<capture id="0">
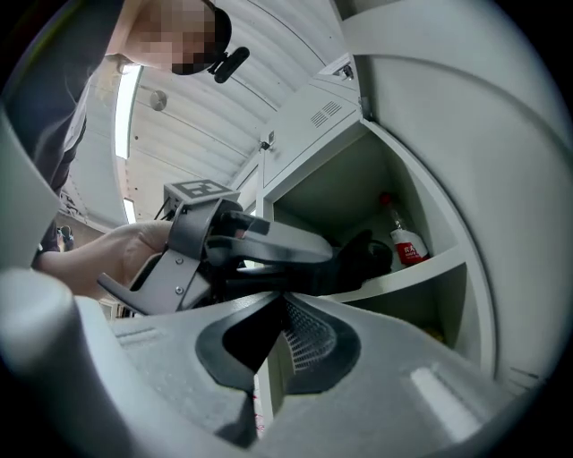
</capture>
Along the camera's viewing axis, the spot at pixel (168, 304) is 0.06 m out.
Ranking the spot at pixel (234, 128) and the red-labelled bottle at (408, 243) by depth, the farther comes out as the spot at pixel (234, 128).
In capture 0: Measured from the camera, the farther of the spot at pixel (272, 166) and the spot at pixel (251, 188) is the spot at pixel (251, 188).
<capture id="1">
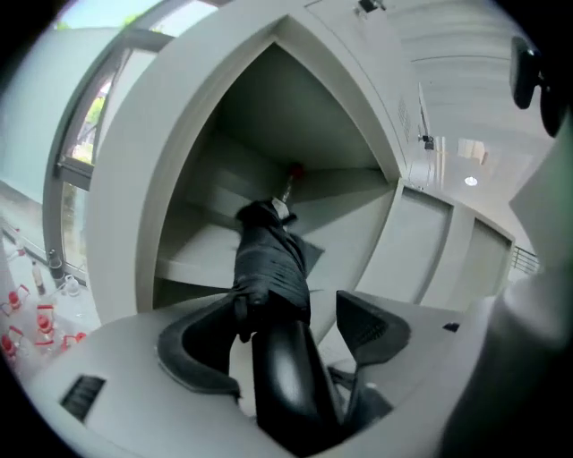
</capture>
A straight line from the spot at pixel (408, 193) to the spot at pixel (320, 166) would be 0.22 m long.
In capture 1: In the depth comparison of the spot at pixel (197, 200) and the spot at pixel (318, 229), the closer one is the spot at pixel (318, 229).
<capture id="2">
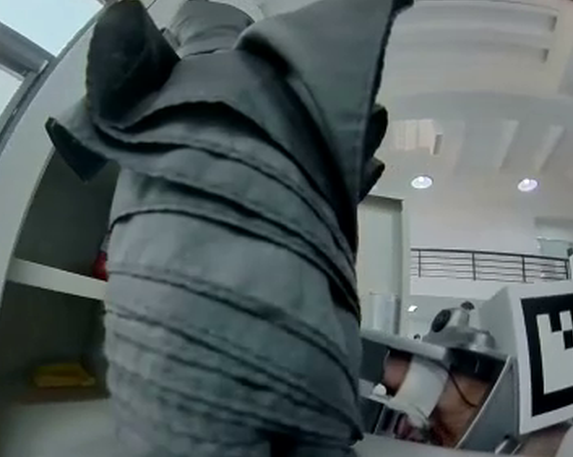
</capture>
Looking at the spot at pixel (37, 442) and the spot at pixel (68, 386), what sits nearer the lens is the spot at pixel (37, 442).
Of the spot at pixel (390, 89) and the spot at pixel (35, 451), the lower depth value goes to the spot at pixel (35, 451).
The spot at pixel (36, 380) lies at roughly 0.25 m from the camera.
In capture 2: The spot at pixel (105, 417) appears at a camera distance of 0.24 m.
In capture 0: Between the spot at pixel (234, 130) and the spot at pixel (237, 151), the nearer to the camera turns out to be the spot at pixel (234, 130).
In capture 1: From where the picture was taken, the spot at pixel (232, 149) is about 0.37 m away.
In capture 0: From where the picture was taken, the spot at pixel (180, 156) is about 1.49 m away.
